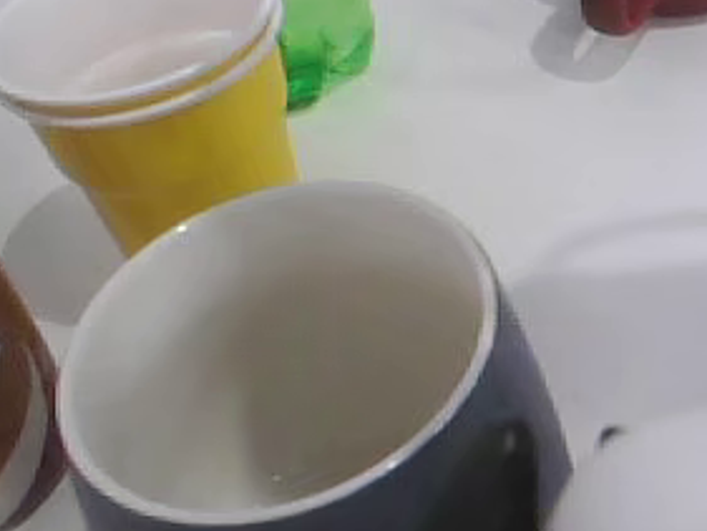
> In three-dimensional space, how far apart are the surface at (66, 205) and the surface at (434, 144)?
0.115 metres
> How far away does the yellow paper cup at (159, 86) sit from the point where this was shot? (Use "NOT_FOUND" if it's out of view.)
0.293 metres
